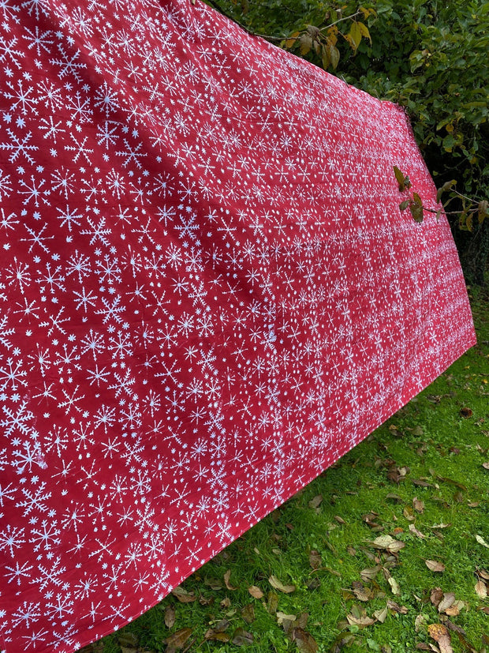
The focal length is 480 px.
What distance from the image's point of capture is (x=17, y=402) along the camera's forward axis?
3.45 ft

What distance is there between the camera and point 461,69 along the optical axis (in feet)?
10.8

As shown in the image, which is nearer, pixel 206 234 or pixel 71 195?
pixel 71 195

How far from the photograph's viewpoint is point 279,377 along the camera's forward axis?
1704 millimetres

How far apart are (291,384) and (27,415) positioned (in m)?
0.95

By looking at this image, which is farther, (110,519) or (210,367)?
(210,367)

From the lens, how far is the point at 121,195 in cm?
124

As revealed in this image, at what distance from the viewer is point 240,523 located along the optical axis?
5.19 feet

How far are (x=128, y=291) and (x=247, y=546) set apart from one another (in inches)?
56.6

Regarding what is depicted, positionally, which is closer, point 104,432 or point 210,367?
point 104,432

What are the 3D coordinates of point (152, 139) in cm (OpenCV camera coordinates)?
(-25, -51, 129)

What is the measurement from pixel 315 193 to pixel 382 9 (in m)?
2.02

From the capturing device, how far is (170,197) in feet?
4.43

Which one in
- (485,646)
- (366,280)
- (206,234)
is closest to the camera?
(206,234)

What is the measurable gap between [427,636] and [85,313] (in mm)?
1722

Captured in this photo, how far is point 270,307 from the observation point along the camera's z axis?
5.43 feet

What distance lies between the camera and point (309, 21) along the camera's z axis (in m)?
3.19

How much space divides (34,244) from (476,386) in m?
3.86

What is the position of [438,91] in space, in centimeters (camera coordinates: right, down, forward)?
(145, -175, 358)

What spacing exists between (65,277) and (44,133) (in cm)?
33

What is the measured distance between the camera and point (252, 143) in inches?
66.2

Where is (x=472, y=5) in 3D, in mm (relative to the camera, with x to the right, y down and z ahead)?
(1518, -2129, 3178)

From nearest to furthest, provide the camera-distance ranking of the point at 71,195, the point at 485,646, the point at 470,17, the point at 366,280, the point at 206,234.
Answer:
the point at 71,195
the point at 206,234
the point at 485,646
the point at 366,280
the point at 470,17
